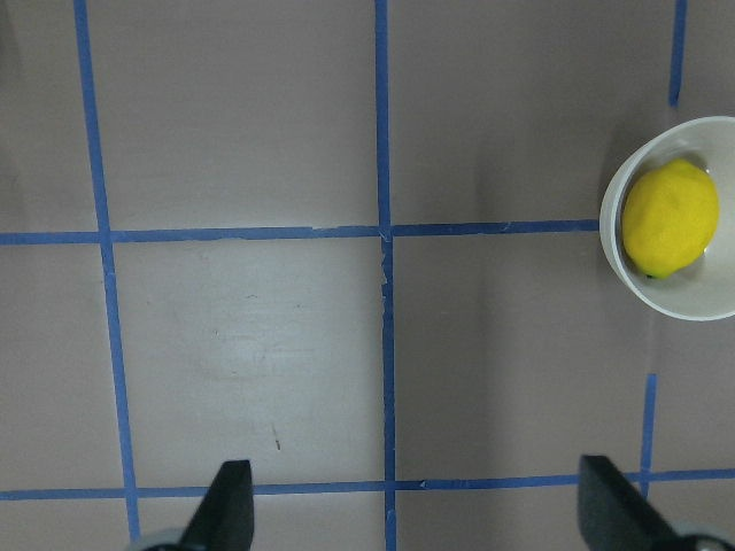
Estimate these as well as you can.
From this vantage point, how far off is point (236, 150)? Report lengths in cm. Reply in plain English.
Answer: That's 44.4 centimetres.
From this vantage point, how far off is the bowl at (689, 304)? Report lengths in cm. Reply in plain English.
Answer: That's 42.3 centimetres.
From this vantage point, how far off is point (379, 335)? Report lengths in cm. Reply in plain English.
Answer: That's 47.4 centimetres.
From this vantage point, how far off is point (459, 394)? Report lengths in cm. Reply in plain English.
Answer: That's 48.5 centimetres.
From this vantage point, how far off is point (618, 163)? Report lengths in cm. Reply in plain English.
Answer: That's 45.4 centimetres.
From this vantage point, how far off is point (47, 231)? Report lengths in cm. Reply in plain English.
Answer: That's 45.2 centimetres.
